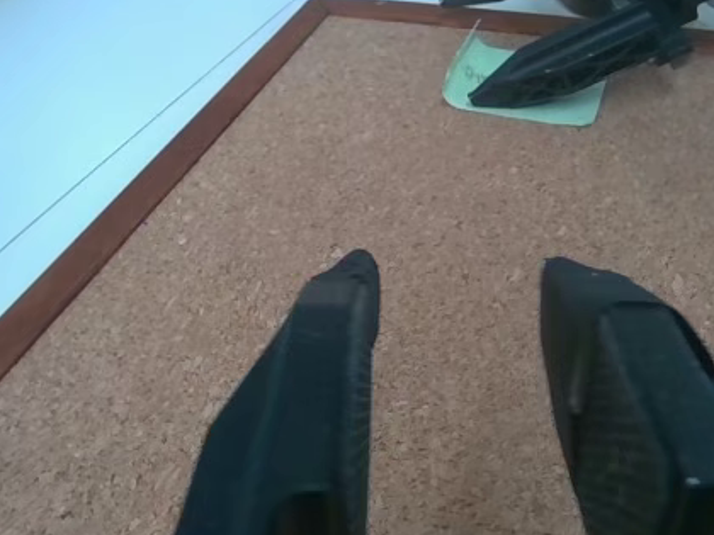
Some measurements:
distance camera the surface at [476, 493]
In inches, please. It's 6.5 inches away.
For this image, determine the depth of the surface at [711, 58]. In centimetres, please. The depth is 27.6 centimetres.
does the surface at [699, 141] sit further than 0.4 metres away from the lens nope
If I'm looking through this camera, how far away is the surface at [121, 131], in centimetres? That's 32.0 centimetres.
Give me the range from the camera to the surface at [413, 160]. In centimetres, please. Close to 25.6 centimetres.
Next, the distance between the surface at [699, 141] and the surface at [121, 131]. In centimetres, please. 25.5 centimetres or so.
